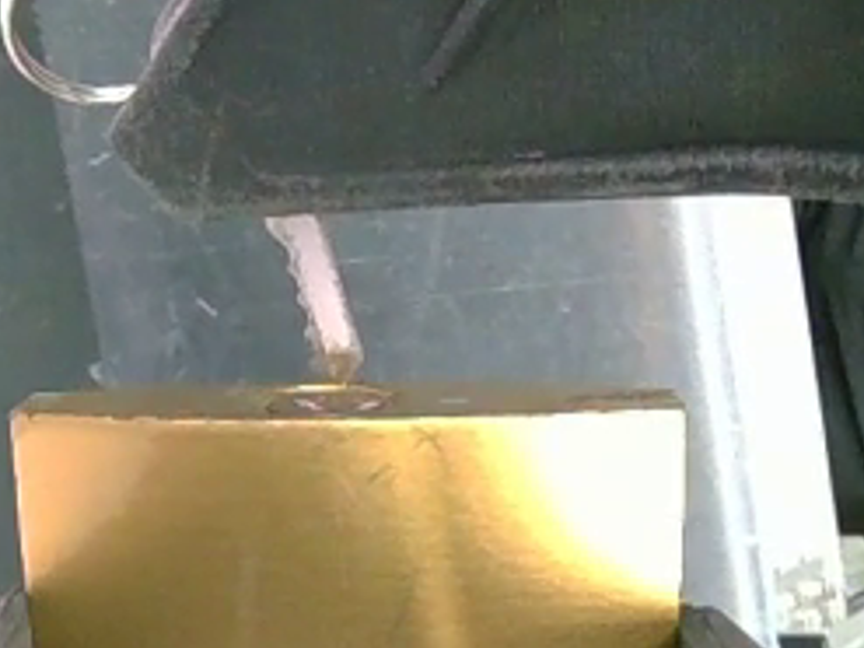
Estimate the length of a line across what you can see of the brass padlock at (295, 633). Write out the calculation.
Physical size: about 6.3 cm
Edge pixels: (36, 633), (673, 633)
Size in the image = 673 - 36 = 637 px
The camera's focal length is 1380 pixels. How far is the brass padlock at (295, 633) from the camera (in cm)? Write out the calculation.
Distance = focal length * physical size / size in the image = 1380 * 6.3 / 637 = 13.6 cm
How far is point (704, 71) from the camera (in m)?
0.115
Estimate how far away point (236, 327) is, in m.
0.457
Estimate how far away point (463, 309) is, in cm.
54.5
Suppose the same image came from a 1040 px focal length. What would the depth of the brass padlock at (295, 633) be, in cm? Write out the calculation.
Distance = focal length * physical size / size in the image = 1040 * 6.3 / 637 = 10.3 cm
